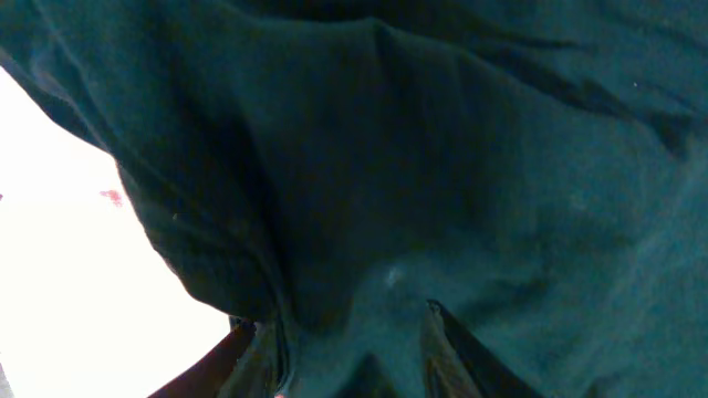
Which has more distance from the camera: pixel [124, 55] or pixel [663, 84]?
pixel [663, 84]

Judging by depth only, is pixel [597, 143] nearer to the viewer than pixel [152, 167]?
No.

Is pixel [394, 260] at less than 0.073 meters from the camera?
No.

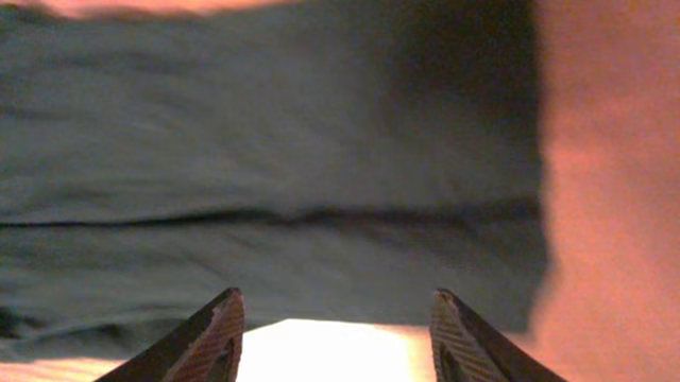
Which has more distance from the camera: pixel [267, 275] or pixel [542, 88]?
pixel [267, 275]

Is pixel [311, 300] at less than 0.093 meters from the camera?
No.

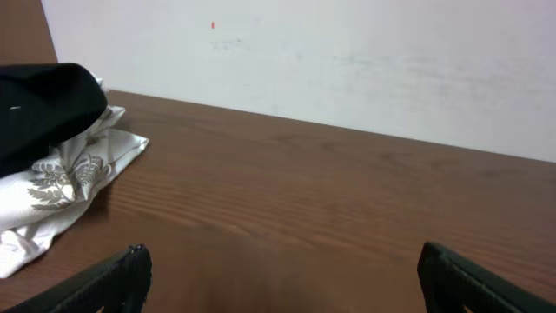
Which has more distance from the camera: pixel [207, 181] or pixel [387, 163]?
pixel [387, 163]

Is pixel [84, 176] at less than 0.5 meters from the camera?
Yes.

